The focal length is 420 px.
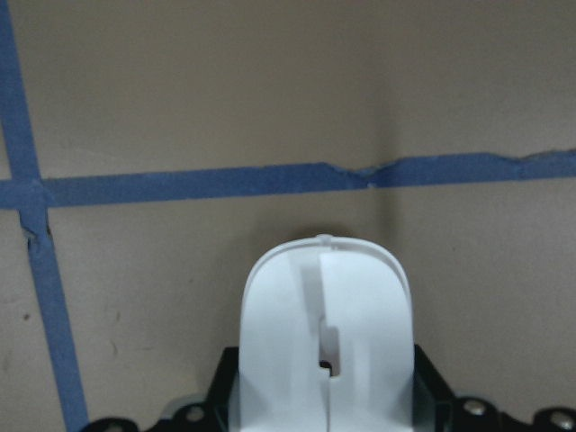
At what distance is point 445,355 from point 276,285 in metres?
0.072

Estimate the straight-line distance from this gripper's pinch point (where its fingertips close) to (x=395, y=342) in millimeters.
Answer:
40

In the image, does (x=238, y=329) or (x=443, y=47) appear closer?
(x=443, y=47)

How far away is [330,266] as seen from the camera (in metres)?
0.132

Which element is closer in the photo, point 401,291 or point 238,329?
point 401,291

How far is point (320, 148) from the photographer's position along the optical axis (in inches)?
5.42

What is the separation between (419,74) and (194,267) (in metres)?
0.100

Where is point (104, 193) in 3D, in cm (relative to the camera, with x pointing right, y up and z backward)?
(-6.4, 0.7, -14.2)

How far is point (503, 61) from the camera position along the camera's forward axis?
0.131 meters

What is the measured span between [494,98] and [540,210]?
1.64 inches

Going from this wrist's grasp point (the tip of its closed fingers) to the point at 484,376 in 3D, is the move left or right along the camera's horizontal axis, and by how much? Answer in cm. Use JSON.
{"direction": "right", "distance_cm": 6.1}

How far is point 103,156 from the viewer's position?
139 millimetres

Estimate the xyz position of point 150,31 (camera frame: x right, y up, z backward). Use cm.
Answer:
(-4.5, 5.7, -13.0)

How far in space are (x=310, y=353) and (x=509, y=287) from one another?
0.075m

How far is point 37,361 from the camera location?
0.515 feet

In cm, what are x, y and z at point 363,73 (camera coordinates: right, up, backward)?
(2.2, 4.4, -13.2)

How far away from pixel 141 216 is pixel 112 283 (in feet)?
0.091

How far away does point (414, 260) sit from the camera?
14.6cm

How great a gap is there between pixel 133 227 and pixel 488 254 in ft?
0.407

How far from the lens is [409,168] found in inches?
5.47

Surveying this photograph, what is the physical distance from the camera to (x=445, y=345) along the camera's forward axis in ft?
0.504

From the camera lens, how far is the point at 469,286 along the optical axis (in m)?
0.148

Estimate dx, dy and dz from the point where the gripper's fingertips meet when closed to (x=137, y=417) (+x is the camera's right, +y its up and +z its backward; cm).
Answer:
(-7.2, -2.0, -0.3)

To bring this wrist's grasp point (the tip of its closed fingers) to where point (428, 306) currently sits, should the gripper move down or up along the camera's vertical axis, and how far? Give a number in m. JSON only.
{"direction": "up", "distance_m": 0.026}
